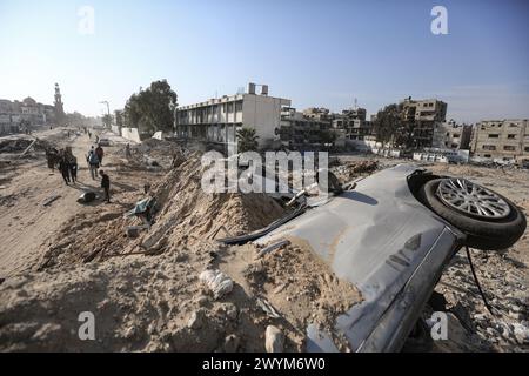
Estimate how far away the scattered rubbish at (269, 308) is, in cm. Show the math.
Endpoints: (257, 297), (277, 318)
Real size ≈ 24.0 cm
Apparent size = sqrt((277 - 257)^2 + (318 - 297)^2) = 29 px
Focal length ≈ 270 px
Distance = focal length * real size / apparent size = 270 * 24.0 / 29 = 223.4 cm
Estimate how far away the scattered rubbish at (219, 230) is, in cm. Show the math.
Endpoints: (211, 237), (230, 233)
Real size ≈ 36.6 cm
Apparent size = sqrt((230 - 211)^2 + (237 - 233)^2) = 19 px
Distance = focal length * real size / apparent size = 270 * 36.6 / 19 = 520.1 cm
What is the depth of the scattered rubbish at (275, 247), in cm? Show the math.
Endpoints: (257, 255), (289, 240)
Real size ≈ 37.4 cm
Apparent size = sqrt((289 - 257)^2 + (255 - 240)^2) = 35 px
Distance = focal length * real size / apparent size = 270 * 37.4 / 35 = 288.5 cm
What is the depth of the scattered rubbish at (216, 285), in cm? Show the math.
Endpoints: (205, 269), (226, 294)
Real size ≈ 28.5 cm
Apparent size = sqrt((226 - 205)^2 + (294 - 269)^2) = 33 px
Distance = focal length * real size / apparent size = 270 * 28.5 / 33 = 233.2 cm
